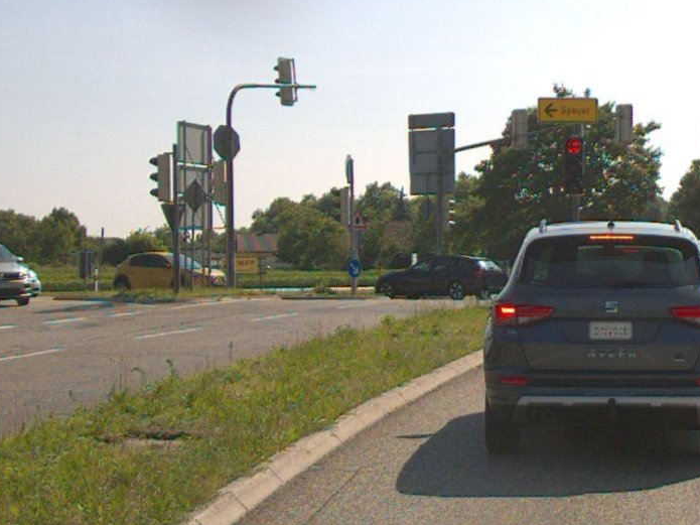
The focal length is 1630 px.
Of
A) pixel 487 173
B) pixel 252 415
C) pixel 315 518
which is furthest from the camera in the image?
pixel 487 173

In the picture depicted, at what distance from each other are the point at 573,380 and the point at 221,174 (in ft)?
113

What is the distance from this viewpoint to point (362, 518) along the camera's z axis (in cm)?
890

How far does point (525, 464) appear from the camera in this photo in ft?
35.8

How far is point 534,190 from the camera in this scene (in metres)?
73.3

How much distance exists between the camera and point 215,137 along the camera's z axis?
44602 millimetres

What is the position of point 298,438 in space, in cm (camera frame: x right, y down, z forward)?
(-34, 115, 1132)

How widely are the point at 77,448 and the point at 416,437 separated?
11.1 ft

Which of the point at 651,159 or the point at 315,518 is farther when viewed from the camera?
the point at 651,159

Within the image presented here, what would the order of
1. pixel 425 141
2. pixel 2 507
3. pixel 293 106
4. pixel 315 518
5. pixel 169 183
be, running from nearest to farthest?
pixel 2 507 < pixel 315 518 < pixel 169 183 < pixel 293 106 < pixel 425 141

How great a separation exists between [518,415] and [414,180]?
4942cm

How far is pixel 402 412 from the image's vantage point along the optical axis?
14.2m

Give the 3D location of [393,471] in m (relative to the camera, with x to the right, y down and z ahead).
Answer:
(0.29, 1.29, 10.64)

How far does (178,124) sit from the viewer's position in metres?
42.0

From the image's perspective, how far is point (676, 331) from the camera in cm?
1069

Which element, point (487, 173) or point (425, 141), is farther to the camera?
point (487, 173)

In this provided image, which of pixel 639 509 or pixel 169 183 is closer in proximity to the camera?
pixel 639 509

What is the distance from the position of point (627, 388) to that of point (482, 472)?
43.0 inches

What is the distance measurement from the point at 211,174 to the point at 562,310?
3344 centimetres

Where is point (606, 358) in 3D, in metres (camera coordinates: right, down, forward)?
(1.71, 0.61, 10.73)

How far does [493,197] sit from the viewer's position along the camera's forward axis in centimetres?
7515

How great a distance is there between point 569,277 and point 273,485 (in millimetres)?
2450

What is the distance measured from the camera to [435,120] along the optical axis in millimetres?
59611
